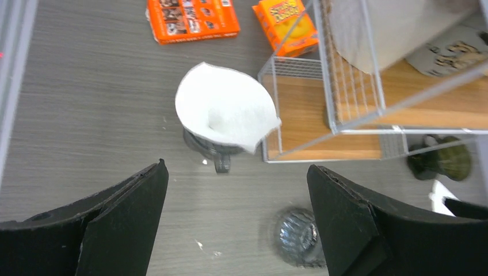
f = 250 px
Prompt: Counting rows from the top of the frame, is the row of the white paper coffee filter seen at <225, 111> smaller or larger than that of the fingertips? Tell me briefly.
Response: The row number is smaller for the white paper coffee filter seen at <225, 111>.

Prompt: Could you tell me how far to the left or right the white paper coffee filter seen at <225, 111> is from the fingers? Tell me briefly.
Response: About 1.7 centimeters left.

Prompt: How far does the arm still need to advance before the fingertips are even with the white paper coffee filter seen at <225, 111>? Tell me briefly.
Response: Around 12.0 centimeters to go.

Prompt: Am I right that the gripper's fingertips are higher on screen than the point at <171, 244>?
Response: Yes.

